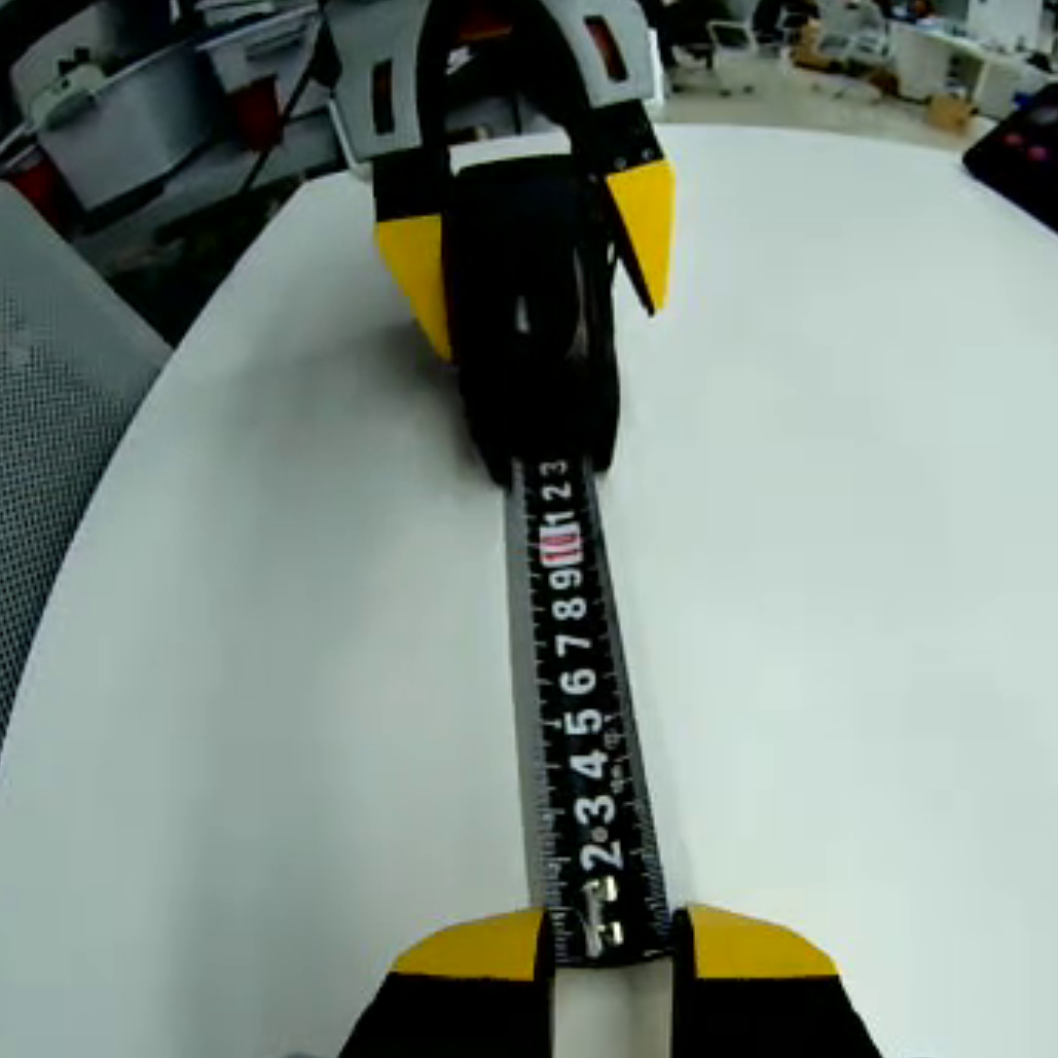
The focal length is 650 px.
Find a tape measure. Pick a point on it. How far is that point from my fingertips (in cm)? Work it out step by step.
Where the fingertips would meet: at (635, 887), depth: about 12.5 cm
Tape measure: at (603, 896), depth: about 11.6 cm
Forward = object depth - fingertip depth = 11.6 - 12.5 = -0.9 cm
Right of the fingertips: about -0.7 cm
Down from the fingertips: about -0.3 cm
Straight-line distance = sqrt(forward^2 + right^2 + down^2) = sqrt((-0.9)^2 + (-0.7)^2 + (-0.3)^2) = 1.2 cm
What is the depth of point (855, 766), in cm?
14.2
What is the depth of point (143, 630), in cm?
17.2
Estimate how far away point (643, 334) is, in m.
0.25
